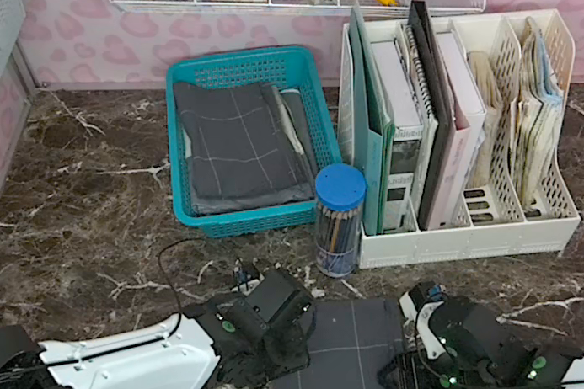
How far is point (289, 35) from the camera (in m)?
1.19
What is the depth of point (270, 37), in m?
1.20
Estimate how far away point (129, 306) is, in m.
0.94
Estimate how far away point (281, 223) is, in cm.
100.6
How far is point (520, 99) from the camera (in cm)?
85.9
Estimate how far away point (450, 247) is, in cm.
96.0
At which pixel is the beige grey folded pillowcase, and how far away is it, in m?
(292, 103), 1.156 m
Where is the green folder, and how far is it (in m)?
(377, 135), 0.750 m
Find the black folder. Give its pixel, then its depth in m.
(437, 84), 0.803 m
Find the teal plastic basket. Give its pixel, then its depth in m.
(203, 68), 1.140 m
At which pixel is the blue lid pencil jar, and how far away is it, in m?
(340, 189), 0.827 m
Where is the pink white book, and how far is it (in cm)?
(463, 93), 87.3 cm
